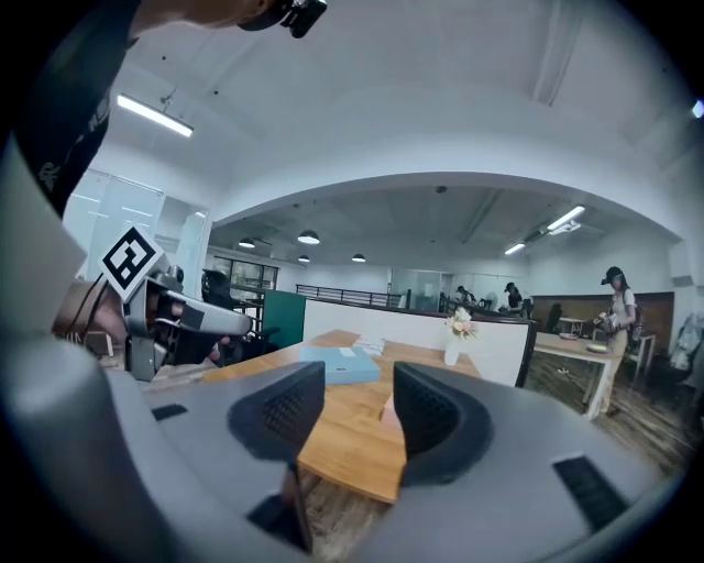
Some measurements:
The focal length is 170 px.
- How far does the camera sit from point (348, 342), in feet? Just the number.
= 3.4
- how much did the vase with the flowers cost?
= The photo doesn't show what the vase cost, so I can't tell.
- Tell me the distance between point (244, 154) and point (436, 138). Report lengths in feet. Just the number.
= 10.7
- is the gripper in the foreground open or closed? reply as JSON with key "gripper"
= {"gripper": "open"}
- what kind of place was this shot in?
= It's an indoor open-plan office or workshop space with wooden tables and several people working.
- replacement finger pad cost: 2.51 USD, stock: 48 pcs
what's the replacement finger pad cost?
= 2.51 USD
